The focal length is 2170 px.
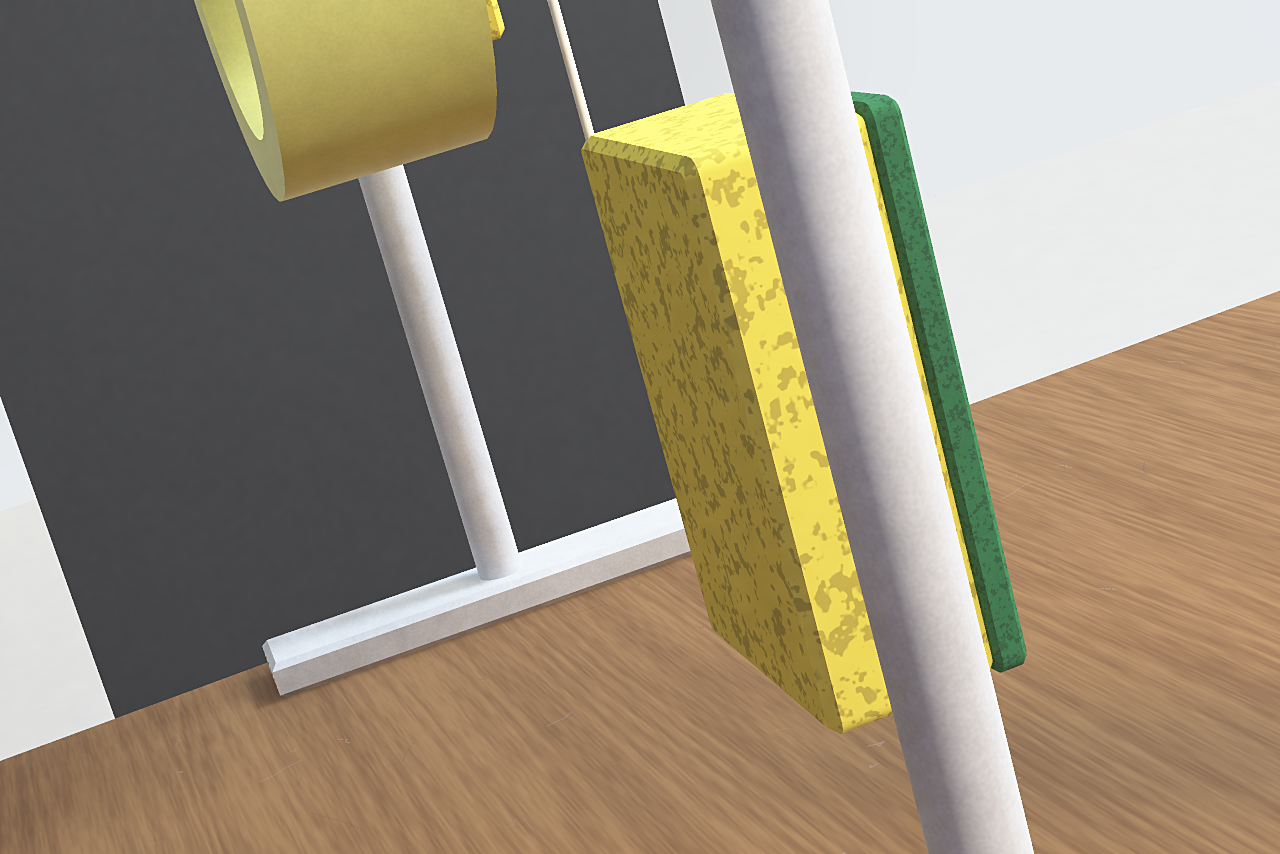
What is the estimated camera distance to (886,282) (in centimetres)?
28.1

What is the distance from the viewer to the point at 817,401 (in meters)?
0.287

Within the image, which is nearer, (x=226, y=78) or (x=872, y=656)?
(x=872, y=656)

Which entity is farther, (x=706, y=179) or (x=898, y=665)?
(x=706, y=179)

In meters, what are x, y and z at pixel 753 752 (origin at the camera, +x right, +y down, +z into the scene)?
(0.029, 0.083, 0.550)

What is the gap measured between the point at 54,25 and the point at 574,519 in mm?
491

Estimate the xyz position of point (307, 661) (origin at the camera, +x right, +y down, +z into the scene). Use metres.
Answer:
(-0.104, 0.074, 0.681)

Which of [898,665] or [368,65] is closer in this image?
[898,665]

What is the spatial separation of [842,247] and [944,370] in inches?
3.20

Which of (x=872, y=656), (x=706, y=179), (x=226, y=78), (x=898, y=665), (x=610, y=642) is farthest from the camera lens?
(x=610, y=642)

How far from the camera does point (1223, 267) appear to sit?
12.017ft

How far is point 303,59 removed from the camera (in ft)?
1.434

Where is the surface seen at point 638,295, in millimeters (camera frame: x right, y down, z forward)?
(0, -24, 389)

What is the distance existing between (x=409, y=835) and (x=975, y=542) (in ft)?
0.797

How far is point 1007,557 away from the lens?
0.633m

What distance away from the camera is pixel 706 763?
0.551m

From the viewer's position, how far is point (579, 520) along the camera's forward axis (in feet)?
5.121

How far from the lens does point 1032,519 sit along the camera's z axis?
2.159 feet

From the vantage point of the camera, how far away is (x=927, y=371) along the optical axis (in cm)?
35.4

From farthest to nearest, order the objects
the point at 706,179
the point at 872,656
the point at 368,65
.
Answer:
the point at 368,65, the point at 872,656, the point at 706,179

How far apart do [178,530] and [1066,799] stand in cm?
106.8

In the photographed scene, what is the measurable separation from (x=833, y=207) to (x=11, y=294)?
3.982 feet

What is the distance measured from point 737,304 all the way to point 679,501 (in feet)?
0.254
